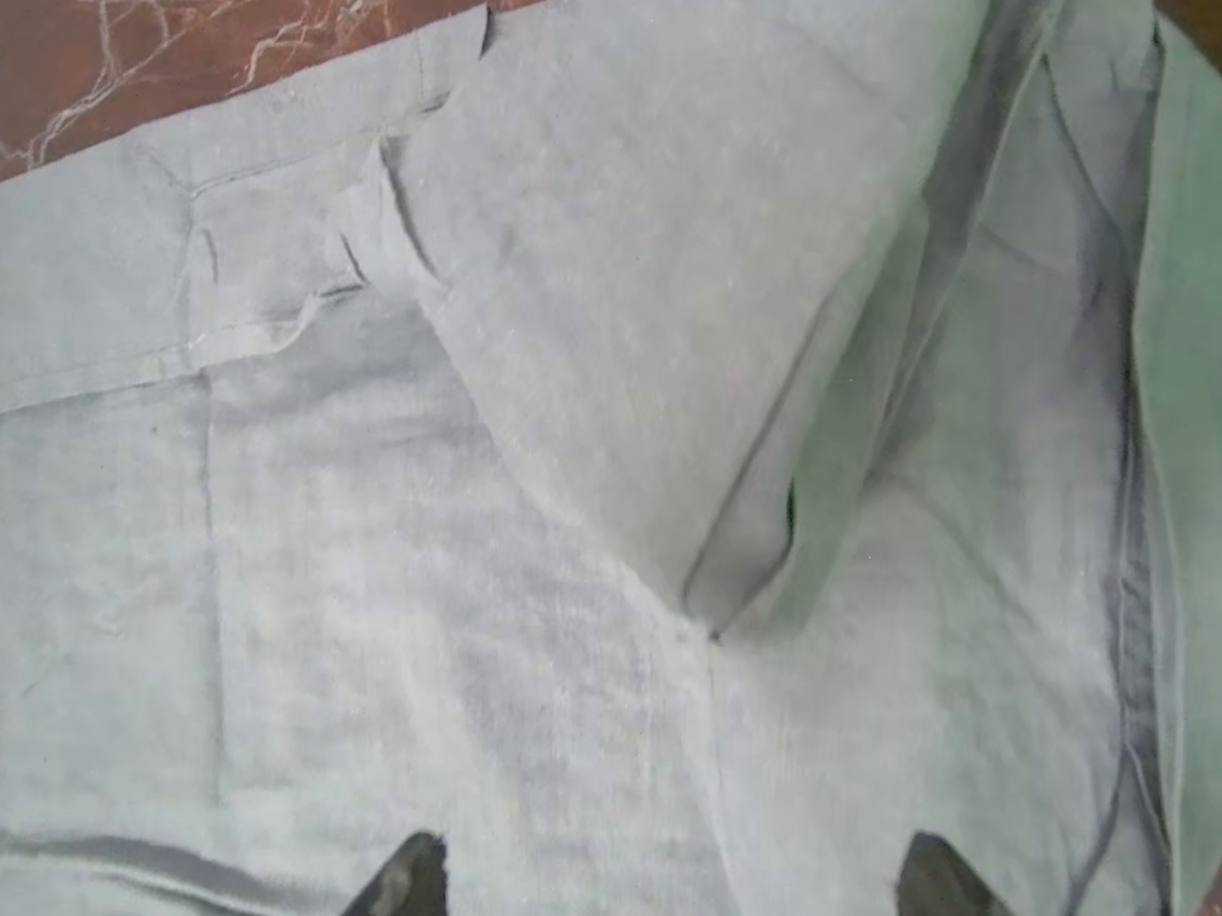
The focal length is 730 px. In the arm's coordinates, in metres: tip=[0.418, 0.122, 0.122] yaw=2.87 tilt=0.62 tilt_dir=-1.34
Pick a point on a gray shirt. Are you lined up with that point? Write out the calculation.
Gray shirt: at (442, 586)
Where the gripper would land if it went straight down: (787, 679)
Gap right in the picture ≈ -0.107 m
Gap up in the picture ≈ 0.020 m
Picture right, in the arm's axes = (cos(yaw), sin(yaw)) = (cos(2.87), sin(2.87)) = (-0.963, 0.268)
Picture up, in the arm's axes = (-sin(yaw), cos(yaw)) = (-0.268, -0.963)
Move = gap right × picture right + gap up × picture up = -0.107 × (-0.963, 0.268) + 0.020 × (-0.268, -0.963) = (0.098, -0.048) m
Goal = tip + move = (0.418, 0.122) + (0.098, -0.048) = (0.516, 0.074) m
Distance to move = √(0.098² + (-0.048)²) = 0.109 m
Lined up (within 0.02 m)? 0.109 ≥ 0.02, so no
